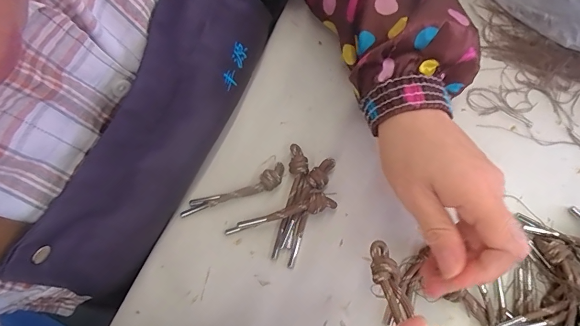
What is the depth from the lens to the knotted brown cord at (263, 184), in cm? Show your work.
Opposite edges: (181, 217), (283, 172)
Actual span across the view ≈ 9.1 cm
Span in the image = √((283 − 181)² + (217 − 172)²) = 111 px
Focal length ≈ 370 px
Depth = focal length × actual span / span in the image = 370 × 9.1 / 111 = 30.3 cm
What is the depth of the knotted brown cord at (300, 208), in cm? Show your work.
Opposite edges: (224, 231), (336, 202)
Actual span across the view ≈ 9.1 cm
Span in the image = √((336 − 224)² + (231 − 202)²) = 116 px
Depth = focal length × actual span / span in the image = 370 × 9.1 / 116 = 29.0 cm
